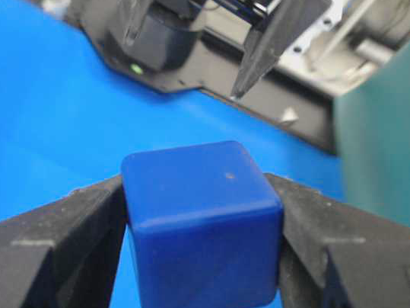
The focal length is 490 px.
When pixel (169,231) and pixel (123,227) are compared by distance to the camera, the closer is pixel (169,231).
The distance between the lens and pixel (44,290) is 8.5 cm.
Compared with the block seen at (201,231), pixel (26,13) is farther from the lens by 52.0 cm.
